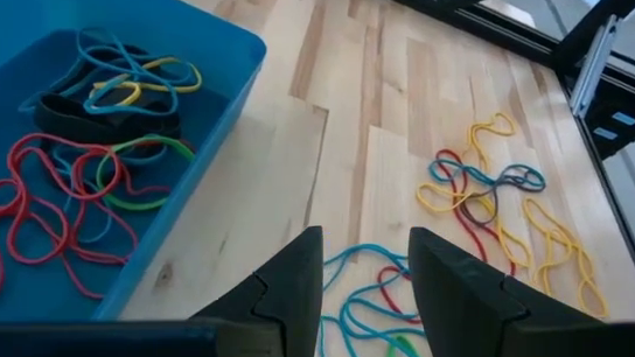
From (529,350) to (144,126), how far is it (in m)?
0.271

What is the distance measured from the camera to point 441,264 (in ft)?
0.264

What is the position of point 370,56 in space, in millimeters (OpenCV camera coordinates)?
(64, -147, 453)

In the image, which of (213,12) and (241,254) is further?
(213,12)

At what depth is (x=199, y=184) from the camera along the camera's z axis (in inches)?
11.17

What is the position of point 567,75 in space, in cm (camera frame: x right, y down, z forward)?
(40.8, -16.8, 59.3)

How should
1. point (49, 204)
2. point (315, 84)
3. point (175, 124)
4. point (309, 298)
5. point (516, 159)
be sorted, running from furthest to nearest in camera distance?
point (516, 159) > point (315, 84) > point (175, 124) > point (49, 204) > point (309, 298)

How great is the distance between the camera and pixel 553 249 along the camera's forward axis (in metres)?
0.363

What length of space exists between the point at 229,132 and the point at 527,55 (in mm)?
519

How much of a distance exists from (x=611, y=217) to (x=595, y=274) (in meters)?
0.103

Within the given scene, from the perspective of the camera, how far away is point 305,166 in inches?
12.84

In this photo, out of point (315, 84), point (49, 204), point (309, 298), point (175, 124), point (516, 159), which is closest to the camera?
point (309, 298)

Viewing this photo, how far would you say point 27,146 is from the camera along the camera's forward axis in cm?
24.9

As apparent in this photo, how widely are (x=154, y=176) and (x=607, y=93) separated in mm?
708

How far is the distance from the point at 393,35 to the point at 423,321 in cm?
46.9

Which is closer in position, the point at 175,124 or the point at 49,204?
the point at 49,204

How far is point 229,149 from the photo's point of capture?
311mm

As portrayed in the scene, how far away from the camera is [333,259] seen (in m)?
0.281

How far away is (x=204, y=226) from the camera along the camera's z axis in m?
0.267

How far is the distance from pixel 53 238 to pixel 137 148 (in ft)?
0.240

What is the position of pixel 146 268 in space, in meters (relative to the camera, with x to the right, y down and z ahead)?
(-0.104, 0.055, 0.235)

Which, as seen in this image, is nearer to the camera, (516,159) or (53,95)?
(53,95)

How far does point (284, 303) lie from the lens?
0.063 metres
